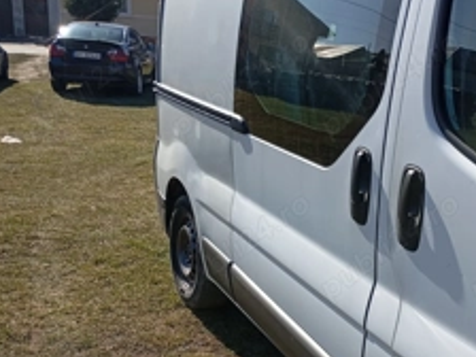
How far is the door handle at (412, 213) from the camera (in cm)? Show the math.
Edge pixels: (414, 165), (407, 250)
Physical size ≈ 19.6 cm
Apparent size = sqrt((414 - 407)^2 + (250 - 165)^2) = 85 px
Focal length ≈ 690 px
Distance = focal length * physical size / apparent size = 690 * 19.6 / 85 = 159.1 cm
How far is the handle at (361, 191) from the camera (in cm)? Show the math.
Edge pixels: (363, 148), (358, 225)
Physical size ≈ 19.8 cm
Apparent size = sqrt((363 - 358)^2 + (225 - 148)^2) = 77 px
Distance = focal length * physical size / apparent size = 690 * 19.8 / 77 = 177.4 cm
